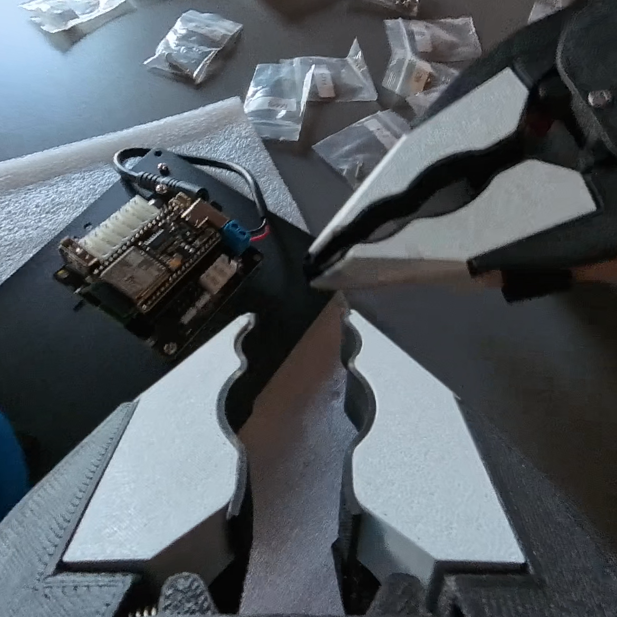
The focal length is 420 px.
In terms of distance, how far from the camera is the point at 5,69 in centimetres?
28.2

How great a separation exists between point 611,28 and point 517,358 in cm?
13.1

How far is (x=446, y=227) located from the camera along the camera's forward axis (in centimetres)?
15.6

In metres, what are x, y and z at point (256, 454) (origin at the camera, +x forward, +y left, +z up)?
(0.178, 0.022, -0.064)

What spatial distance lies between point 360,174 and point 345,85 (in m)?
0.075

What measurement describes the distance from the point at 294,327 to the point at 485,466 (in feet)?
0.431

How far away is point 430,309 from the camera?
22.1cm

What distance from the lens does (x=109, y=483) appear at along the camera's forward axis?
72 mm

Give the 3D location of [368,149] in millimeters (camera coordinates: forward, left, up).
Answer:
(267, -36, 92)

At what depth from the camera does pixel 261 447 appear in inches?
7.07

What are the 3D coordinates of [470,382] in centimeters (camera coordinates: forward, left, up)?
(20.3, -7.9, -3.7)

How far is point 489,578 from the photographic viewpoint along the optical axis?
0.058m

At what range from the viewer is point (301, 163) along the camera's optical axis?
0.860ft

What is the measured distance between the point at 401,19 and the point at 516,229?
0.817 feet

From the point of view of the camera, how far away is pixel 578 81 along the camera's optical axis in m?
0.149

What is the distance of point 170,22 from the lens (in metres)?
0.313
